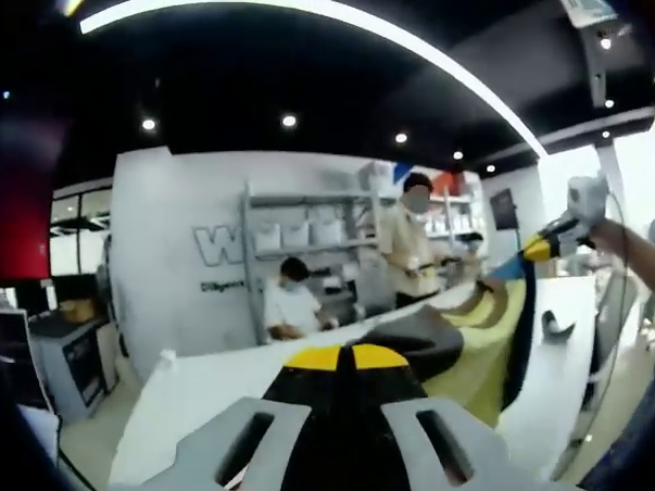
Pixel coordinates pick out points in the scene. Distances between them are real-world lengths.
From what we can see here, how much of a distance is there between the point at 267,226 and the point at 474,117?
3655 mm

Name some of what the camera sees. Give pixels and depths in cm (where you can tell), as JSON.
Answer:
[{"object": "garment", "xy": [480, 344]}, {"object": "white table", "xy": [202, 399], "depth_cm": 56.7}]

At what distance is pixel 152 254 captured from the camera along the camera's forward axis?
2.06m

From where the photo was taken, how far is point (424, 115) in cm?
284.1

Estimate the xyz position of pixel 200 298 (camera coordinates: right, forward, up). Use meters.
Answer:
(-1.481, 2.359, -0.612)

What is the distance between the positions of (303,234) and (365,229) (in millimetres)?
1035

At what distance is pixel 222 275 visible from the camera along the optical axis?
2.53 metres

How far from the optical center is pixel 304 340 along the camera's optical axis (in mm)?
1119

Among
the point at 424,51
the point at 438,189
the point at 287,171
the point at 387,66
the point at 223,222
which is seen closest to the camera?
the point at 424,51

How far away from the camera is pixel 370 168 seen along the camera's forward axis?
2976 mm

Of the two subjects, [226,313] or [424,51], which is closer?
[424,51]

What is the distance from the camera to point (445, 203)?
3423 mm

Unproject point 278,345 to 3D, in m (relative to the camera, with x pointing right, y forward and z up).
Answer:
(-0.248, 1.066, -0.501)

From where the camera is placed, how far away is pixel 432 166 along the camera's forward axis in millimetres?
4300

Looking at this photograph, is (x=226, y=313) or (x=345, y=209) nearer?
(x=226, y=313)

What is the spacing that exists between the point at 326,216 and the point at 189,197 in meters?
1.85

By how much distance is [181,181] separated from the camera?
2305 millimetres

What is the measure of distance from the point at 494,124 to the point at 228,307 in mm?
5166
